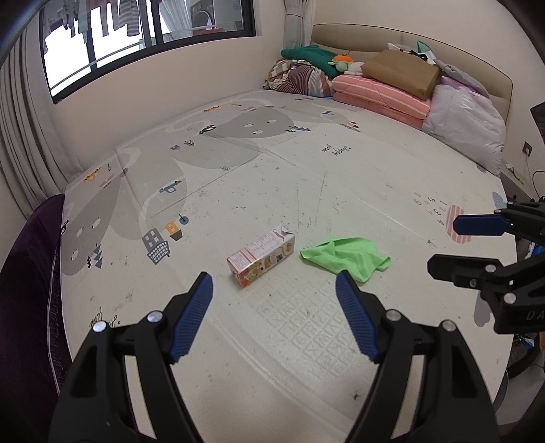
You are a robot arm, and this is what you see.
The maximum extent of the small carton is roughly 12 cm.
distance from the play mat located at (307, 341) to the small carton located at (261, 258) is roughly 15 cm
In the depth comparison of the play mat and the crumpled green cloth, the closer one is the play mat.
